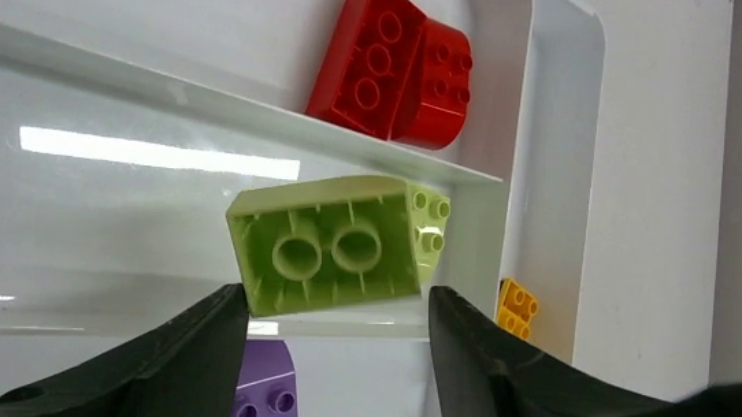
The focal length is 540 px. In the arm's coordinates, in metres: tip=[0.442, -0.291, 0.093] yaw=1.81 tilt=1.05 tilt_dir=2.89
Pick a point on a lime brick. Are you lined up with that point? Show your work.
Lime brick: pixel (336, 246)
Spot straight below the gripper: (344, 296)
Gap right in the image: about -0.014 m
Gap up in the image: about 0.015 m
Image right, in the arm's axes = (cos(yaw), sin(yaw)) = (cos(1.81), sin(1.81)) = (-0.237, 0.972)
Image up, in the arm's axes = (-sin(yaw), cos(yaw)) = (-0.972, -0.237)
Move = gap right * image right + gap up * image up = -0.014 * (-0.237, 0.972) + 0.015 * (-0.972, -0.237) = (-0.011, -0.017) m
New position = tip + move = (0.442, -0.291) + (-0.011, -0.017) = (0.431, -0.308) m
Distance to move = sqrt((-0.011)^2 + (-0.017)^2) = 0.02025 m
Lined up (within 0.02 m)? 0.02025 >= 0.02, so no
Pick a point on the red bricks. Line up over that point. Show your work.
Red bricks: pixel (390, 59)
Spot straight below the gripper: (344, 296)
Gap right in the image: about 0.063 m
Gap up in the image: about 0.090 m
Image right, in the arm's axes = (cos(yaw), sin(yaw)) = (cos(1.81), sin(1.81)) = (-0.237, 0.972)
Image up, in the arm's axes = (-sin(yaw), cos(yaw)) = (-0.972, -0.237)
Move = gap right * image right + gap up * image up = 0.063 * (-0.237, 0.972) + 0.090 * (-0.972, -0.237) = (-0.102, 0.040) m
New position = tip + move = (0.442, -0.291) + (-0.102, 0.040) = (0.340, -0.251) m
Distance to move = sqrt((-0.102)^2 + 0.040^2) = 0.110 m
Lined up before moving (within 0.02 m)? 0.110 >= 0.02, so no
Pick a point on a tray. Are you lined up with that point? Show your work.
Tray: pixel (555, 177)
Spot straight below the gripper: (344, 296)
Gap right in the image: about 0.201 m
Gap up in the image: about 0.049 m
Image right, in the arm's axes = (cos(yaw), sin(yaw)) = (cos(1.81), sin(1.81)) = (-0.237, 0.972)
Image up, in the arm's axes = (-sin(yaw), cos(yaw)) = (-0.972, -0.237)
Move = gap right * image right + gap up * image up = 0.201 * (-0.237, 0.972) + 0.049 * (-0.972, -0.237) = (-0.095, 0.184) m
New position = tip + move = (0.442, -0.291) + (-0.095, 0.184) = (0.347, -0.107) m
Distance to move = sqrt((-0.095)^2 + 0.184^2) = 0.207 m
Lined up (within 0.02 m)? 0.207 >= 0.02, so no
